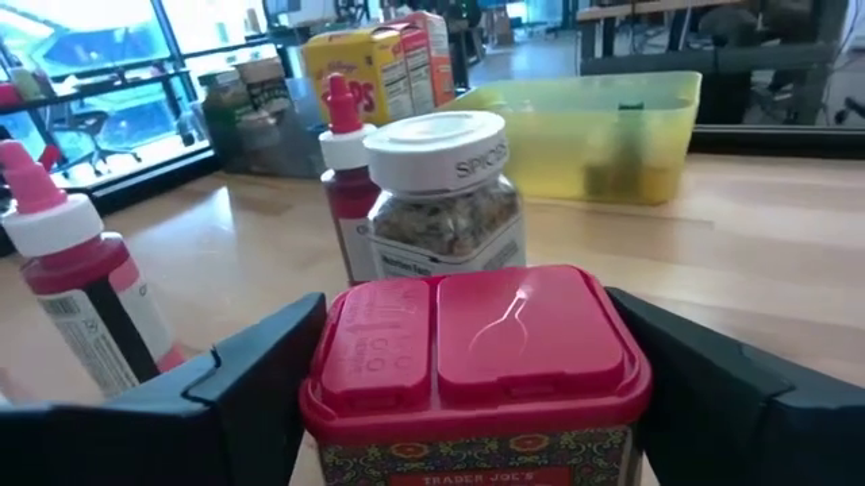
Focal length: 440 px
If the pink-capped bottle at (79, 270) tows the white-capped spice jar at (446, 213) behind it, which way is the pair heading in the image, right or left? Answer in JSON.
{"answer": "left"}
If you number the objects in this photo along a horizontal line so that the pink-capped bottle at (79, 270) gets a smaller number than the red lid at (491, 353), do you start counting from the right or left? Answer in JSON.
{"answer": "left"}
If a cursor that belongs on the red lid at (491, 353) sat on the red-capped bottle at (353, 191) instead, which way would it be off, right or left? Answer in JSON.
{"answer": "left"}
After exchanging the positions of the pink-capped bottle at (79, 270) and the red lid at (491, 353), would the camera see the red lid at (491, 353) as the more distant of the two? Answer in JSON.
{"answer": "yes"}
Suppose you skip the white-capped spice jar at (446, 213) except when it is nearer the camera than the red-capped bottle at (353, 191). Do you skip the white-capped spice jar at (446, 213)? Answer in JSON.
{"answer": "no"}
